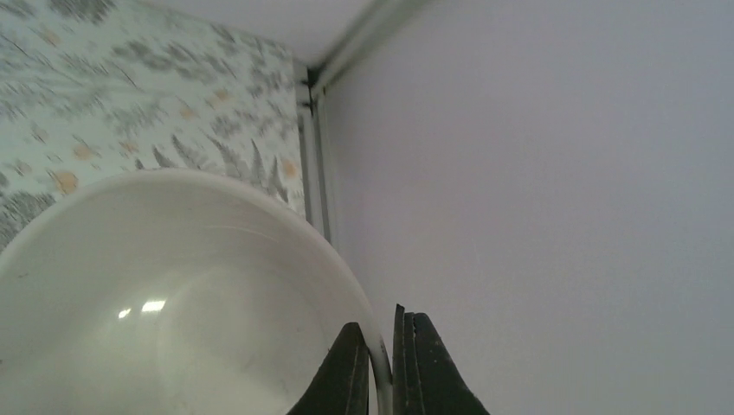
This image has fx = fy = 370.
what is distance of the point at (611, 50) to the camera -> 0.200 m
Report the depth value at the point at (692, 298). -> 0.171 m
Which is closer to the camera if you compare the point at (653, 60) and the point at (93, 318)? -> the point at (93, 318)
